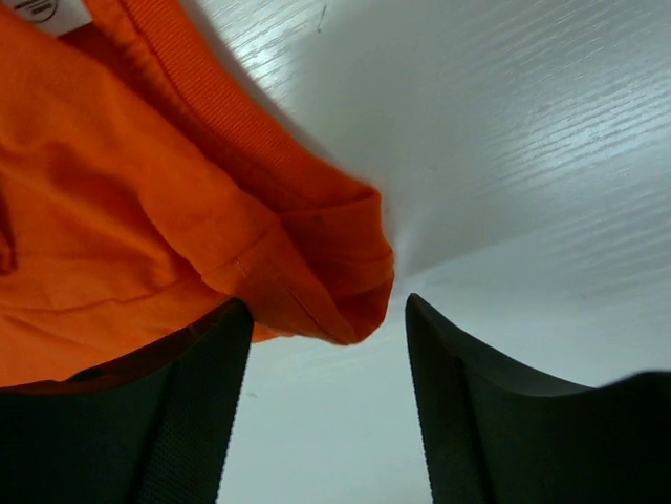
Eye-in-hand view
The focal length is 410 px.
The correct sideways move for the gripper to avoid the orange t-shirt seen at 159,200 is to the right.
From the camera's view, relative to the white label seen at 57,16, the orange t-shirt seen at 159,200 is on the right.
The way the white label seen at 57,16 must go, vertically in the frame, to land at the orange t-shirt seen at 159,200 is down.
